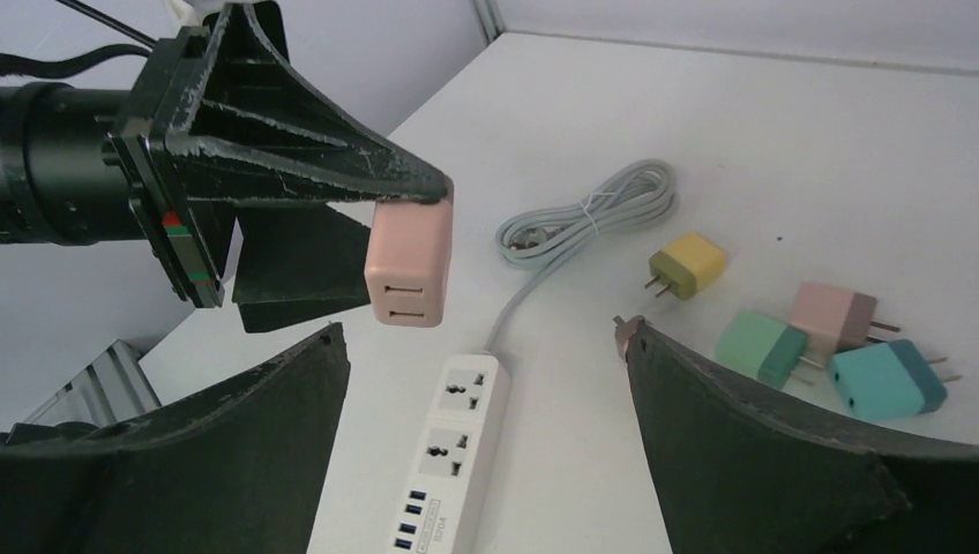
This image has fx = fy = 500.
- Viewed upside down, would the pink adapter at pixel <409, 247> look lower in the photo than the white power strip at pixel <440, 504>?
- Yes.
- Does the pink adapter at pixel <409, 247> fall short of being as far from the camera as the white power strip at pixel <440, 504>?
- Yes.
